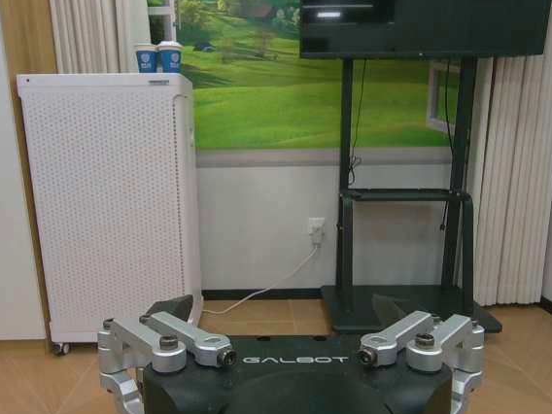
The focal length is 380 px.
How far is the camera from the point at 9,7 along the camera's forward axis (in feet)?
4.204

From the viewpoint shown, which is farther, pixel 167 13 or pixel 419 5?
pixel 167 13

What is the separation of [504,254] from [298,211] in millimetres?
1001

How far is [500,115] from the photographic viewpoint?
1721mm

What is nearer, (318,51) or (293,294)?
(318,51)

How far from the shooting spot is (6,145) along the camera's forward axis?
4.282ft

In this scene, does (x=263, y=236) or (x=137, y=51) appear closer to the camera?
(x=137, y=51)

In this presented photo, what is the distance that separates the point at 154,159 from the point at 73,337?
0.787 m

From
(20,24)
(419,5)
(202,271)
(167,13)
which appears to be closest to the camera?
(20,24)

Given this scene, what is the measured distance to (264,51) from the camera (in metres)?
1.757

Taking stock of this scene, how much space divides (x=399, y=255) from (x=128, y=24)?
1.656 metres

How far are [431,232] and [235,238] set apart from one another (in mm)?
998

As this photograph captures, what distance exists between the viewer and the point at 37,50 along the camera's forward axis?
4.728 feet

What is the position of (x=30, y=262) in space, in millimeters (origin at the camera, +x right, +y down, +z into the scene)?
(-919, 209, 1393)

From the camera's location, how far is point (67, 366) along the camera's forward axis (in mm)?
1411

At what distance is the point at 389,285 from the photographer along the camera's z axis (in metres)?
1.993

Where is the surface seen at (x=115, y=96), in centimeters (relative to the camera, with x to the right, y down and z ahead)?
(-55.1, -37.8, 129.8)

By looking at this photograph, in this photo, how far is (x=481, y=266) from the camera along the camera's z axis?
6.074 ft

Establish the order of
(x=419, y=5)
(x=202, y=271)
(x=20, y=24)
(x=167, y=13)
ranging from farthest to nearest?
(x=202, y=271), (x=167, y=13), (x=419, y=5), (x=20, y=24)

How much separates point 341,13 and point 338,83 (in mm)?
342

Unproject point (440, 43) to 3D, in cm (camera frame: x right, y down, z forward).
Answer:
(65.4, -65.1, 154.8)

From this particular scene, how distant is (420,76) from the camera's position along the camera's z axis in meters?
1.812

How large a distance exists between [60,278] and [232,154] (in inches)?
35.84
